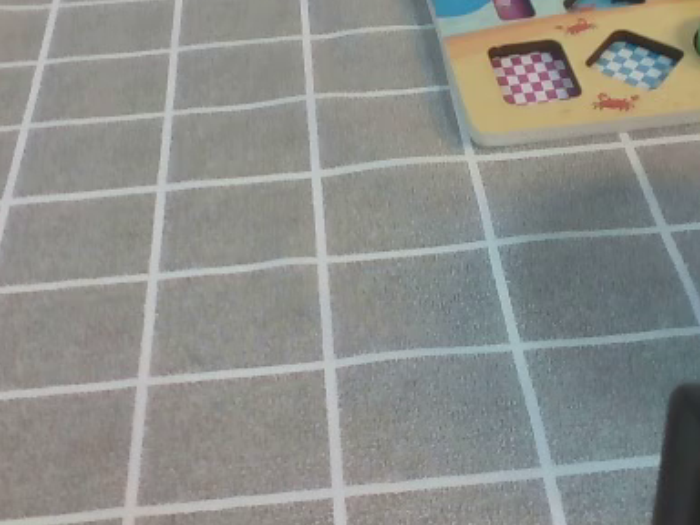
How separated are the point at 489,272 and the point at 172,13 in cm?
18.0

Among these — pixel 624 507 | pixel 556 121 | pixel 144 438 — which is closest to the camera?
pixel 624 507

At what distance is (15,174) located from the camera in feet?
1.15

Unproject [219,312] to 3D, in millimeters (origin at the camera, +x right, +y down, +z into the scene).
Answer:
(-35, 14, 299)

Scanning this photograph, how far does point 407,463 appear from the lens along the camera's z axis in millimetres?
259

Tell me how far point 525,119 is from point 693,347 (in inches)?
3.82

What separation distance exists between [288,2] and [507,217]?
0.14 meters

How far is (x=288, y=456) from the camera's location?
26.3 centimetres

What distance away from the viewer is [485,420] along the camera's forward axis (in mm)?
266

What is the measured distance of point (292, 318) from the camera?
295mm

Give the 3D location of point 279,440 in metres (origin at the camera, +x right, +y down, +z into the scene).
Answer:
(-0.017, 0.043, 0.267)

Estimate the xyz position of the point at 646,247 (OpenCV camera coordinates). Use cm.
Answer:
(8.1, -0.4, 30.5)

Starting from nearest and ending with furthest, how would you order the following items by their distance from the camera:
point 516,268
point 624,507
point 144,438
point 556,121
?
point 624,507 → point 144,438 → point 516,268 → point 556,121

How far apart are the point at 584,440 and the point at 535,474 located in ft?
0.05

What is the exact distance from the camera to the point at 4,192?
13.54 inches

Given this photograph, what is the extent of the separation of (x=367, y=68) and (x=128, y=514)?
0.599 feet

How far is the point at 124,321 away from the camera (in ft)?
0.98

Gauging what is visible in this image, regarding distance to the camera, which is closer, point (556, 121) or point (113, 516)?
point (113, 516)

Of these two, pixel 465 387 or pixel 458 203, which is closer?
pixel 465 387

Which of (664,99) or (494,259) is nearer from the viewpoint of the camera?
(494,259)

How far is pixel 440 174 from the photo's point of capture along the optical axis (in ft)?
1.09

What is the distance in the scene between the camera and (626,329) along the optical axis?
0.28 metres

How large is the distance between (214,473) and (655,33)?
21.2cm
